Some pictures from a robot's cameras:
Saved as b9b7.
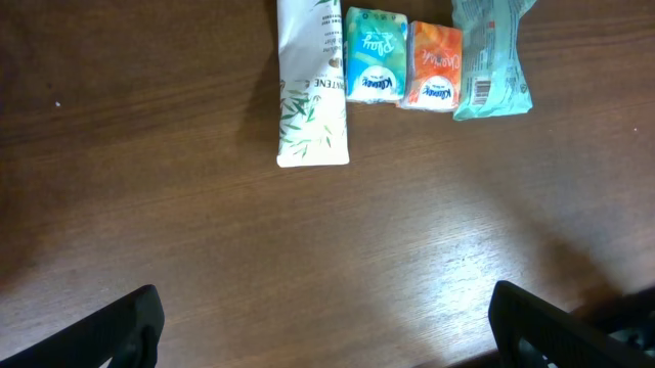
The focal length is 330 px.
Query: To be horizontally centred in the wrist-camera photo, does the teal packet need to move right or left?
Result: left
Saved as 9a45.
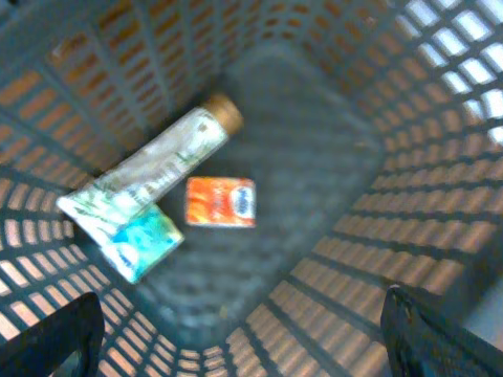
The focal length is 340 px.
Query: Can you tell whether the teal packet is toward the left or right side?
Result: left
